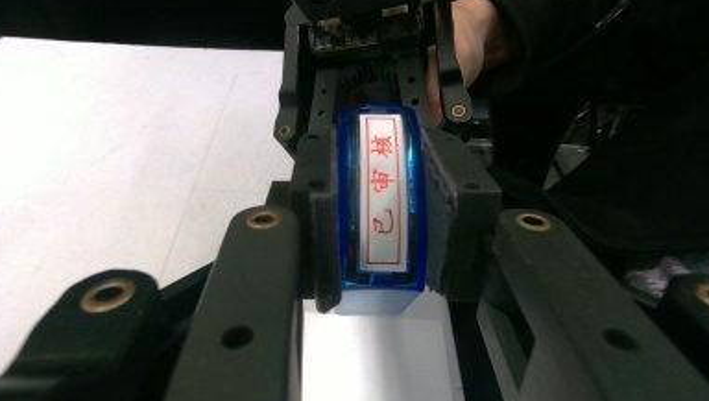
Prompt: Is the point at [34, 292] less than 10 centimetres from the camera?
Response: No

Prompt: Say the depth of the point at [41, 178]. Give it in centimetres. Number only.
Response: 33

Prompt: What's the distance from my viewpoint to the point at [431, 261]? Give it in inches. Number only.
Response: 4

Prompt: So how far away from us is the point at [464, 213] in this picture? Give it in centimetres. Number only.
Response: 8

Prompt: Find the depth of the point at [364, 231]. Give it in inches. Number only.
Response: 3

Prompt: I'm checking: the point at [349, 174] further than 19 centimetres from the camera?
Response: No

